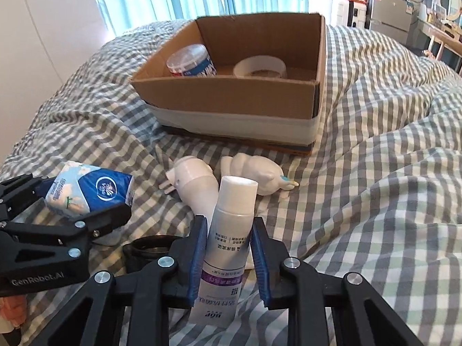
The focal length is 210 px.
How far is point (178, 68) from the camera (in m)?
0.25
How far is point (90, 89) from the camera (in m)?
0.29
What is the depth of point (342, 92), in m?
0.29
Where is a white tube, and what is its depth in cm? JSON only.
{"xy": [227, 244], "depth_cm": 10.0}
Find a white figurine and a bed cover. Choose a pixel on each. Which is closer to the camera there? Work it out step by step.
White figurine: pixel (258, 168), depth ≈ 19.9 cm
Bed cover: pixel (397, 200), depth ≈ 13.5 cm
Depths: 13.5 < 19.9
Answer: bed cover
